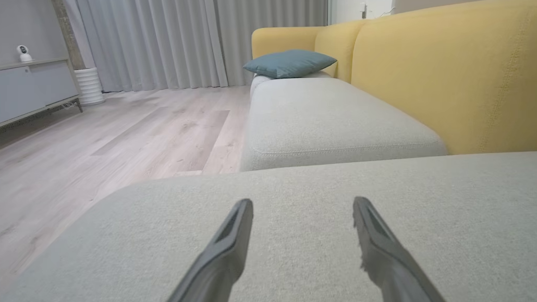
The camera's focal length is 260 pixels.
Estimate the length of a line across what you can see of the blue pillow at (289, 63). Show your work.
True size: about 65.2 cm
Endpoints: (243, 67), (335, 60)
Size in pixels = sqrt((335 - 243)^2 + (67 - 60)^2) = 92 px
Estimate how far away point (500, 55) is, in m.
0.563
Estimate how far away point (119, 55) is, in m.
3.198
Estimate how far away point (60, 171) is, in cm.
131.6
